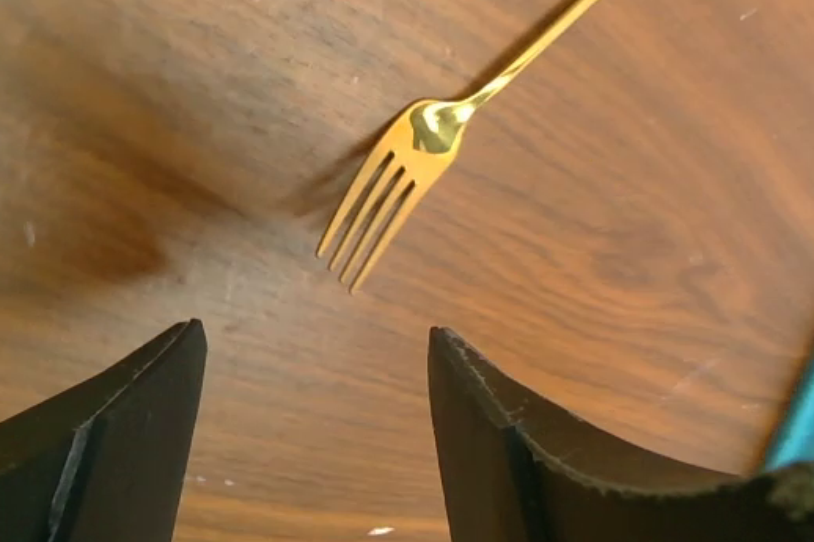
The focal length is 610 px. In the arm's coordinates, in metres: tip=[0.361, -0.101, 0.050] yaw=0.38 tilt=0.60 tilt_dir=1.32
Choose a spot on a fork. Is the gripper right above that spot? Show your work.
Fork: pixel (412, 154)
Going straight down, the gripper lands at: (272, 280)
Gap right in the picture ~ 0.043 m
Gap up in the picture ~ 0.035 m
Picture right, in the arm's axes = (cos(yaw), sin(yaw)) = (cos(0.38), sin(0.38)) = (0.929, 0.371)
Picture up, in the arm's axes = (-sin(yaw), cos(yaw)) = (-0.371, 0.929)
Move = gap right * picture right + gap up * picture up = 0.043 * (0.929, 0.371) + 0.035 * (-0.371, 0.929) = (0.027, 0.048) m
New position = tip + move = (0.361, -0.101) + (0.027, 0.048) = (0.388, -0.053) m
Length of the move = sqrt(0.027**2 + 0.048**2) = 0.055 m
Lined up (within 0.02 m)? 0.055 >= 0.02, so no
